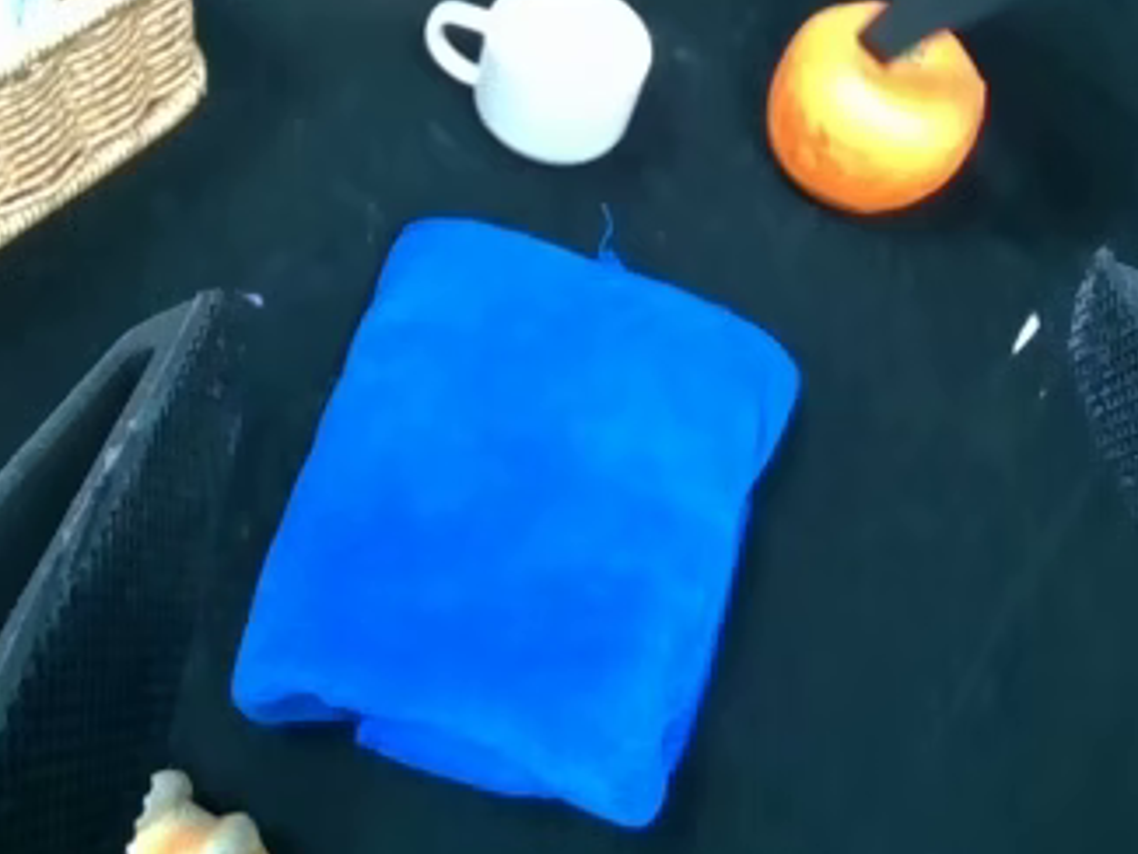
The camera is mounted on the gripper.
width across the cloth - 11.8 cm
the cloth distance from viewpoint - 28.8 cm
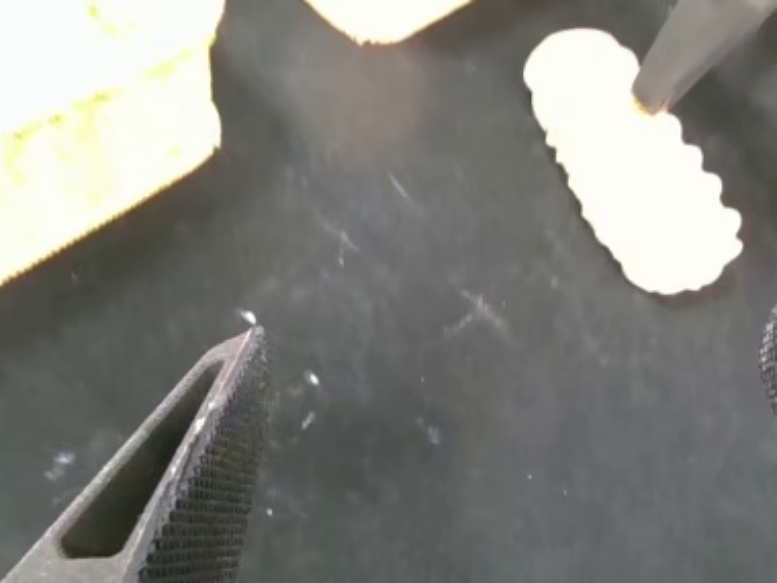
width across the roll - 6.0 cm
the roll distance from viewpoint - 31.2 cm
